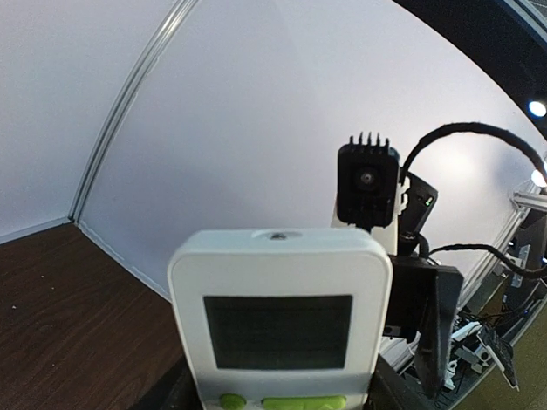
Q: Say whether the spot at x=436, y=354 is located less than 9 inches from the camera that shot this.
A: Yes.
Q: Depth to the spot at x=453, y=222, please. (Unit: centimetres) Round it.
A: 63 centimetres.
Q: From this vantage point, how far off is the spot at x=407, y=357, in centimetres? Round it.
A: 66 centimetres.
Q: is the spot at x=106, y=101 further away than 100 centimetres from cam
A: No.
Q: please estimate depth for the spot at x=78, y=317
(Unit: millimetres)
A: 460 millimetres.
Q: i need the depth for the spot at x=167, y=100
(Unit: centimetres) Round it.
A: 68 centimetres.
